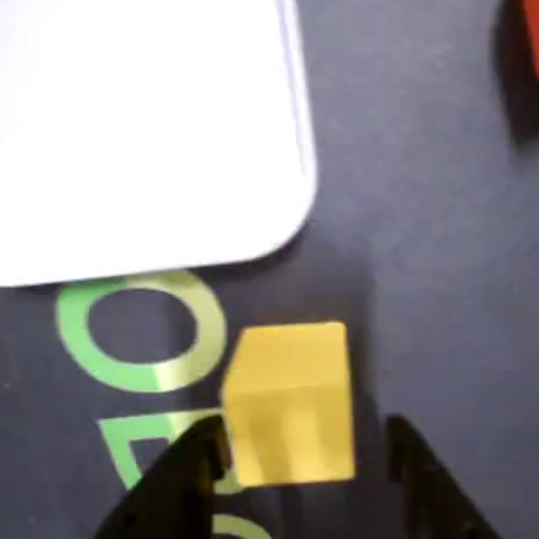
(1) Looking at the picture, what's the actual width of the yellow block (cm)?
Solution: 2.2
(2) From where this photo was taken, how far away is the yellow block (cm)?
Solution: 7.0
